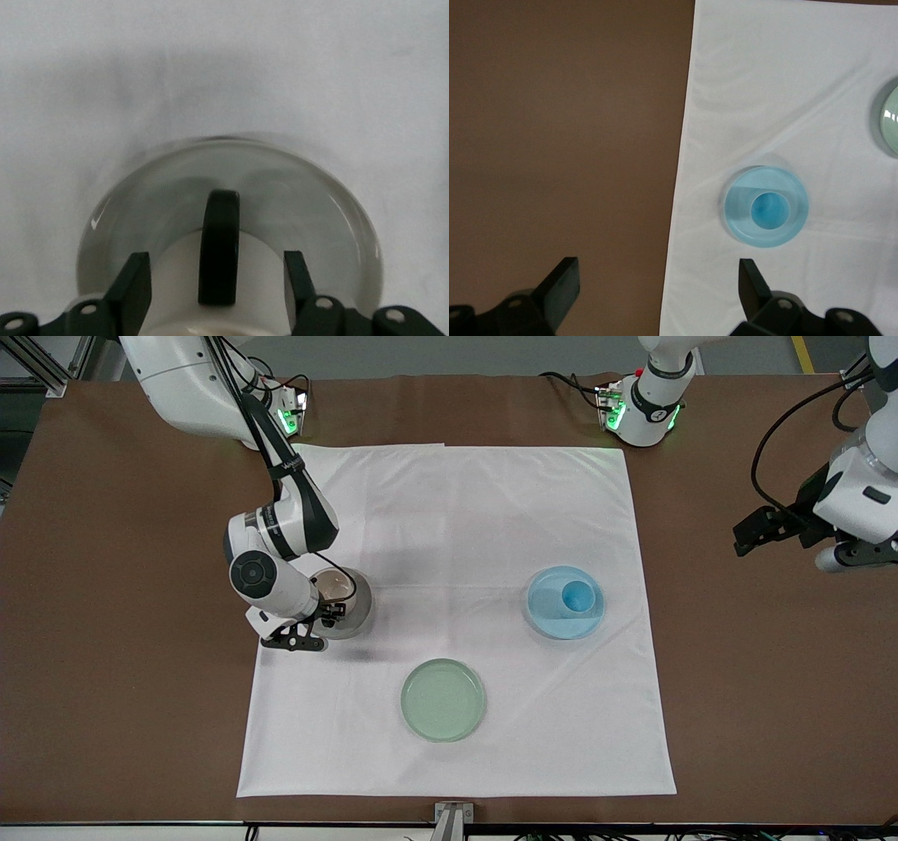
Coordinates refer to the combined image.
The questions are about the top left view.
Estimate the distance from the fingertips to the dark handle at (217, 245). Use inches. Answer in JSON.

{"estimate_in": 0.4}

